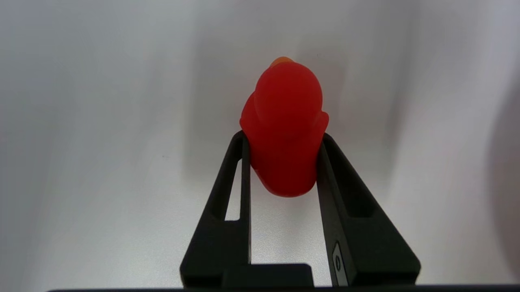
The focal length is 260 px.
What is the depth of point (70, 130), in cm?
14.0
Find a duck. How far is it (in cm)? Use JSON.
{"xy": [286, 126], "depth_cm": 9.5}
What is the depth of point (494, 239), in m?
0.143
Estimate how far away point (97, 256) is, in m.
0.143
